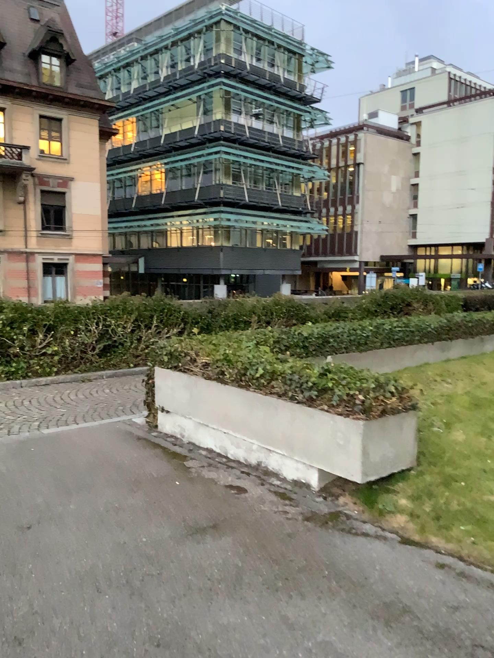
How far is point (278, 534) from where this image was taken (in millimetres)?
3236

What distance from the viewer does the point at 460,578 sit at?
2.71 m

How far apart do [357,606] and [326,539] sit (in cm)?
66

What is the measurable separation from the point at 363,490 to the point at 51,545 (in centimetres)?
203

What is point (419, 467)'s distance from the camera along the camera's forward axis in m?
4.00

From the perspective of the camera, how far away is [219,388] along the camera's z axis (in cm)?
481

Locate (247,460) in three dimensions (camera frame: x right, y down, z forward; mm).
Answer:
(9, 1167, 4605)

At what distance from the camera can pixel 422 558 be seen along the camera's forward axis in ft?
9.59

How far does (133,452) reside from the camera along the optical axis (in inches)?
191

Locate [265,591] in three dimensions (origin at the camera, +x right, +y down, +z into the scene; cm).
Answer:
(9, 131, 265)

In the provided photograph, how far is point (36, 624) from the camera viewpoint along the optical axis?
2422mm

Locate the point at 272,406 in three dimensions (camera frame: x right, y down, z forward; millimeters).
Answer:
(209, 659, 4266)

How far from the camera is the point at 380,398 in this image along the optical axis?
381cm

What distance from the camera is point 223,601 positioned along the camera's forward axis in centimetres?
257

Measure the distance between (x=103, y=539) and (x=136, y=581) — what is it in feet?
1.72
